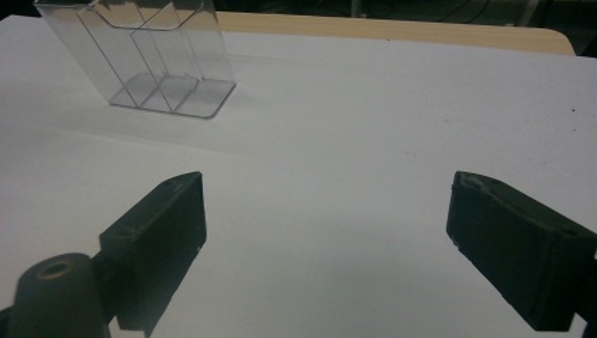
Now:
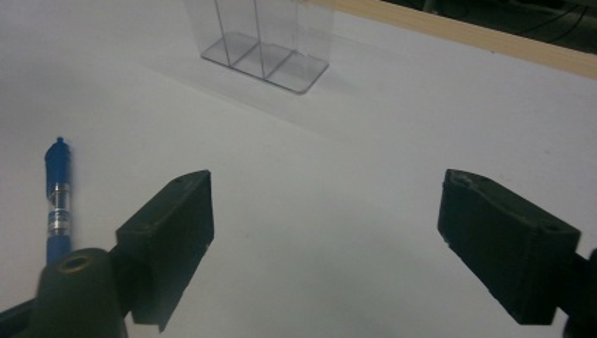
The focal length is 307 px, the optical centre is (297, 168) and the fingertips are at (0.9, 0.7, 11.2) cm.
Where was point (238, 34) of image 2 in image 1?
[145, 74]
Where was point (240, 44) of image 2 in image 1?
[147, 84]
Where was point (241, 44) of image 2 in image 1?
[148, 83]
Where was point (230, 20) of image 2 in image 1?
[123, 63]
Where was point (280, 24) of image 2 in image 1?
[175, 56]
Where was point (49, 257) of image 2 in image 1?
out of view
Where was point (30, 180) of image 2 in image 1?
out of view
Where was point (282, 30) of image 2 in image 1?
[178, 61]
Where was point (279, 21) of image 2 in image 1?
[172, 53]
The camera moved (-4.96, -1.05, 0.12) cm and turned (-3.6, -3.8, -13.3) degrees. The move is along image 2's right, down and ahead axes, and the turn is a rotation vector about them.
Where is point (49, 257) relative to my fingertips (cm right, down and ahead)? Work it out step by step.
In image 1: out of view, so can't triangulate
Estimated depth ≈ 18.4 cm
Right of the camera ≈ -15.0 cm
Down from the camera ≈ 5.4 cm
From the fingertips = (right, down, depth) − fingertips = (-15.0, 5.4, 18.4) − (0.9, 0.7, 11.2) = (-15.9, 4.7, 7.2) cm
Is that point where the fingertips would close? no
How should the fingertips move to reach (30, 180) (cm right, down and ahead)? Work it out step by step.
In image 1: out of view, so can't triangulate
Estimated depth ≈ 22.8 cm
Right of the camera ≈ -20.1 cm
Down from the camera ≈ 0.9 cm
From the fingertips = (right, down, depth) − fingertips = (-20.1, 0.9, 22.8) − (0.9, 0.7, 11.2) = (-21.0, 0.2, 11.6) cm
Is that point where the fingertips would close? no
